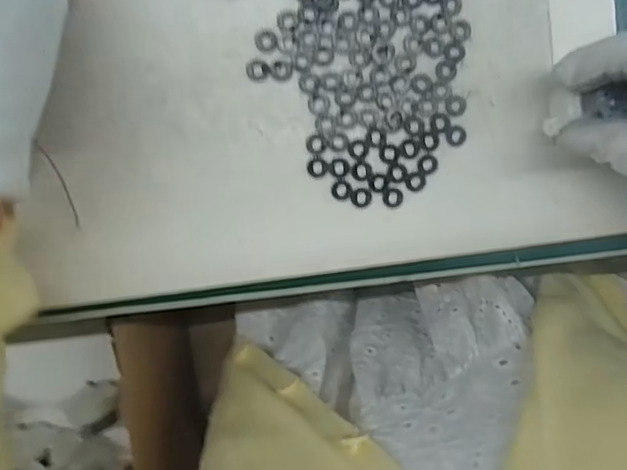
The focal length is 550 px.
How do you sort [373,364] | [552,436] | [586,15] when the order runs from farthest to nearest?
[373,364] > [586,15] > [552,436]

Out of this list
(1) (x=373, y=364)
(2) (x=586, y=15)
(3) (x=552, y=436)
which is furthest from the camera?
(1) (x=373, y=364)

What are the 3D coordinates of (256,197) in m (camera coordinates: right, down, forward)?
(-0.026, -0.018, 0.266)

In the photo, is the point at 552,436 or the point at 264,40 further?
the point at 264,40

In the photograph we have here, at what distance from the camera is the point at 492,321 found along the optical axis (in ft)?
0.928

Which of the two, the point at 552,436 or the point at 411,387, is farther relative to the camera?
the point at 411,387

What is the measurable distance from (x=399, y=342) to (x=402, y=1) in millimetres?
190

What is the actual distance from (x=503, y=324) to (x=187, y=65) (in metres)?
0.201

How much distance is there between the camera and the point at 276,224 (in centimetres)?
26.7

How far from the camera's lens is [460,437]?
0.228 metres

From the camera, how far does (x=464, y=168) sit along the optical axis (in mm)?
262

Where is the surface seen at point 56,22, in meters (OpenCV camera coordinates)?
(-0.094, -0.080, 0.216)

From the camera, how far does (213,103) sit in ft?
0.863

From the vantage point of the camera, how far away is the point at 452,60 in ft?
0.840

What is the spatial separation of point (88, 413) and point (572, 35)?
0.400m

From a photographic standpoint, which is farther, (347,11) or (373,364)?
(373,364)

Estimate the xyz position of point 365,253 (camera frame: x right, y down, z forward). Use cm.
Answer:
(2.7, 0.8, 27.0)

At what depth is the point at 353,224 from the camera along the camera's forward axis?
0.268 m

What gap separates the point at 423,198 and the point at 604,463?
0.135 m

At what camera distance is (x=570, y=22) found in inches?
9.92

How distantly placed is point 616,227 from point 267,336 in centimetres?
22.6

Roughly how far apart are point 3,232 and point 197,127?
88 millimetres

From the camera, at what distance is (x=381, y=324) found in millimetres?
349
